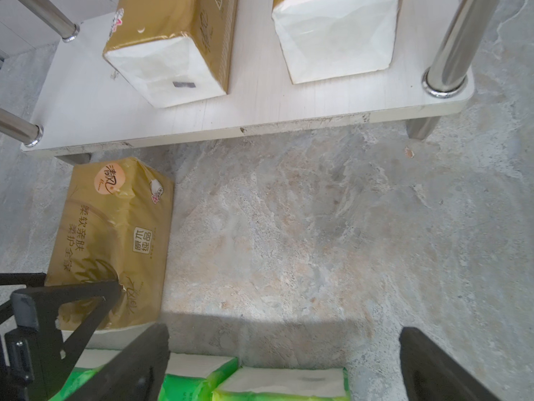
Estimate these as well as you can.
fingertips to the metal leg at x=420, y=126 under 40cm?
[A] Yes
[B] No
Answer:
[A]
